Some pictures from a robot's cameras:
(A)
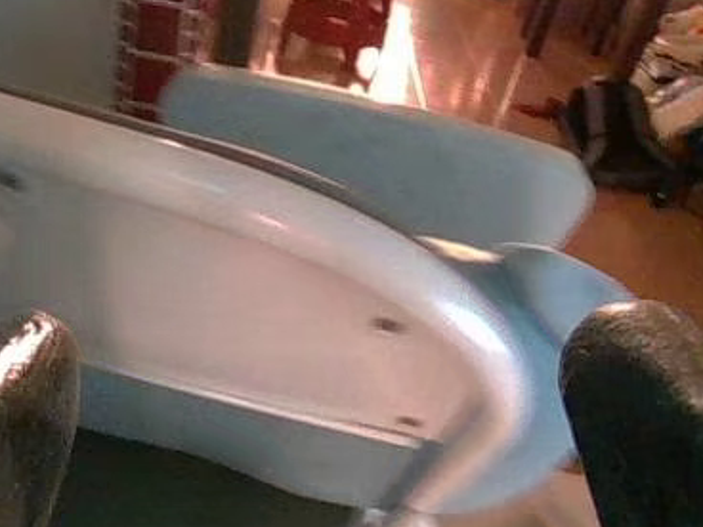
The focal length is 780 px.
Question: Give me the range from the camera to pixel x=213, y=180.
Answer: Somewhere near 239 millimetres.

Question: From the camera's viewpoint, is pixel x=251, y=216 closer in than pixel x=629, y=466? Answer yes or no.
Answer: no

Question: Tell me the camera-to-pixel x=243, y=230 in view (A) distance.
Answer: It's about 247 millimetres away.

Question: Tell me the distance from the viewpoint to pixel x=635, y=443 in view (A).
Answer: Maybe 84 millimetres.

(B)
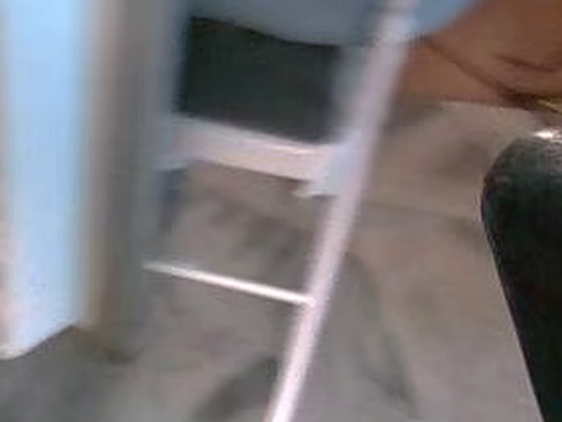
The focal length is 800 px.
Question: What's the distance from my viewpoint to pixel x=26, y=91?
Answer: Its depth is about 425 millimetres.

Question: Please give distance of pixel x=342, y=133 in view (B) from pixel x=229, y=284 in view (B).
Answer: That's roughly 236 millimetres.

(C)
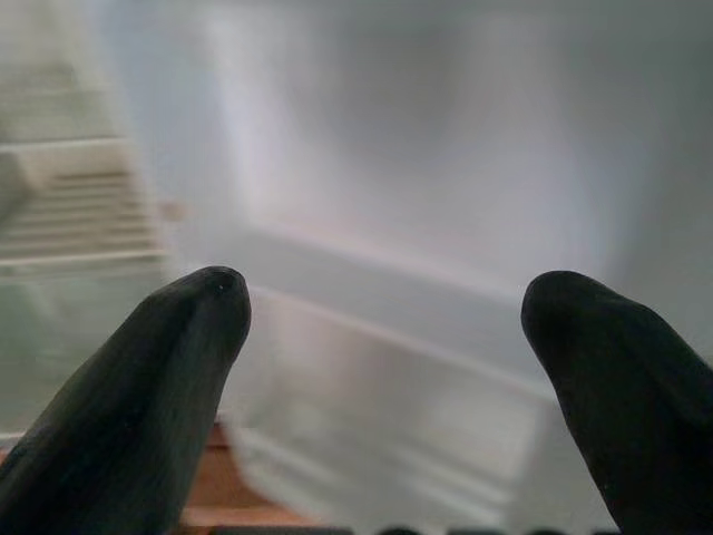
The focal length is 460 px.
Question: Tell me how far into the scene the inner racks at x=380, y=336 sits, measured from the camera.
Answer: It's about 285 millimetres away.

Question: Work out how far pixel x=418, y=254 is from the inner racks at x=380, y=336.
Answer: Straight line: 57 millimetres.

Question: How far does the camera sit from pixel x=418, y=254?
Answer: 289 millimetres or so.

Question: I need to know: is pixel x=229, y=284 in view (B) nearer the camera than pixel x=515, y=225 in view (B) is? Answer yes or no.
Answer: no

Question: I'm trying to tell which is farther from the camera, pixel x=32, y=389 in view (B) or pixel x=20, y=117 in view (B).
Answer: Farther: pixel x=32, y=389 in view (B)

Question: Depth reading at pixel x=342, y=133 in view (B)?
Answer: The camera is 742 millimetres from pixel x=342, y=133 in view (B).

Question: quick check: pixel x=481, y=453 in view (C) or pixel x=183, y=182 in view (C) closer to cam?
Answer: Going with pixel x=183, y=182 in view (C).

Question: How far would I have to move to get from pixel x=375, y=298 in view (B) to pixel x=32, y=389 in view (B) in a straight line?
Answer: Just about 469 millimetres.

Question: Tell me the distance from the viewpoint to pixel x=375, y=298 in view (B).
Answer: I'd say 1103 millimetres.

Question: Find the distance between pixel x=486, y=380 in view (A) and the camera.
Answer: Roughly 283 millimetres.

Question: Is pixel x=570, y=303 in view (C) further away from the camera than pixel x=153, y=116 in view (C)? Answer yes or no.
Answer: no

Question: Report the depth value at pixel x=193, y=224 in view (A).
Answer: Roughly 260 millimetres.

